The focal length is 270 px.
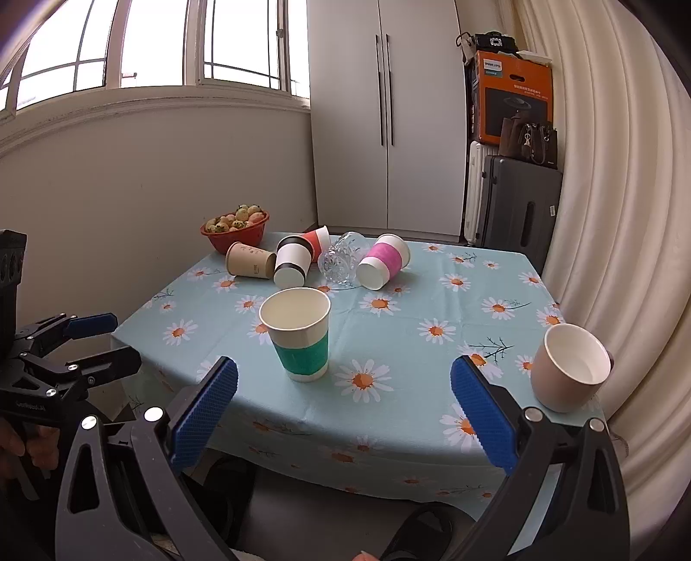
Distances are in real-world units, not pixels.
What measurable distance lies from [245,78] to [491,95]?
4.081 ft

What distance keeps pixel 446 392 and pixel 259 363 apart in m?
0.233

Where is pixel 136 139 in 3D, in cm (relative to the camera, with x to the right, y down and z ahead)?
(-62.2, -44.6, 52.2)

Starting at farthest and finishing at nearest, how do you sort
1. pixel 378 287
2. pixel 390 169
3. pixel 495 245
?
pixel 390 169, pixel 495 245, pixel 378 287

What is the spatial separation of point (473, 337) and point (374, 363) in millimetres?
150

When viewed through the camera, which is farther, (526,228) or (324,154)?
(324,154)

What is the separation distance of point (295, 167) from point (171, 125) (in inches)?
38.25

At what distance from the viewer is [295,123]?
1.399m

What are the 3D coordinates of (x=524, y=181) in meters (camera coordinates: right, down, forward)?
(0.817, -0.472, 0.918)

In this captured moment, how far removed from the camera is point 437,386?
277mm

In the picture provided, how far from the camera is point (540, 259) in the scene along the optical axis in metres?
1.056

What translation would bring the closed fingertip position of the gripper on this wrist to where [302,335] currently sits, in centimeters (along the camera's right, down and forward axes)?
(-3.9, 1.0, 11.9)

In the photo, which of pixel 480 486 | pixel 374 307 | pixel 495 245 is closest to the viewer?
pixel 480 486

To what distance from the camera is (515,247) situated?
1.078 meters

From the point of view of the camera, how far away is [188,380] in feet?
0.967

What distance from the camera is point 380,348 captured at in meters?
0.338

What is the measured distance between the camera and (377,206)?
1.727 meters

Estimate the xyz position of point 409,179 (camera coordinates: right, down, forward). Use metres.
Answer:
(0.431, -0.689, 1.564)

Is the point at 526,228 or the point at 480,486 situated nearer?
the point at 480,486

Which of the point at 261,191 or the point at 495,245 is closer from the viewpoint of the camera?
the point at 495,245

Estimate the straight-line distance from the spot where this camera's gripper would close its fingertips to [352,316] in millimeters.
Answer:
270

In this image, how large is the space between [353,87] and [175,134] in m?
1.182

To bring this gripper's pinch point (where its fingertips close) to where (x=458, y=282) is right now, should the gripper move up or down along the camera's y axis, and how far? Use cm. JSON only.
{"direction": "up", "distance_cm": 4.5}

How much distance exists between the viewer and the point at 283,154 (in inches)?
53.55

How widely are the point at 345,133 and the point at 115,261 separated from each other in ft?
4.909

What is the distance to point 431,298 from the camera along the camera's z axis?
1.400 ft

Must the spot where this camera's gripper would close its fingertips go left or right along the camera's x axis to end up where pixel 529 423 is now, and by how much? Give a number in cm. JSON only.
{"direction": "right", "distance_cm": 5.7}
